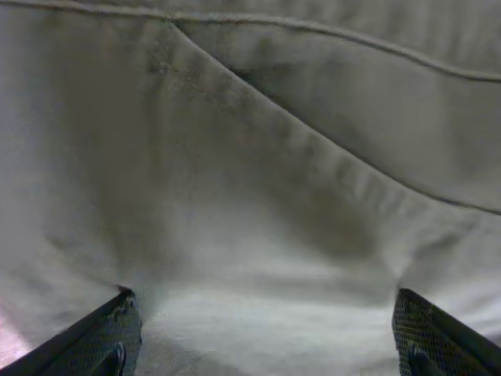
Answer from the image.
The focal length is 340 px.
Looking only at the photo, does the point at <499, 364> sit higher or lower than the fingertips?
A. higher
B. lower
B
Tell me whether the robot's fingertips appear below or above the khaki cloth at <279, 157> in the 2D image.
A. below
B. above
A
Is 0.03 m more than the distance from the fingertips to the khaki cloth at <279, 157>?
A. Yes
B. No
B
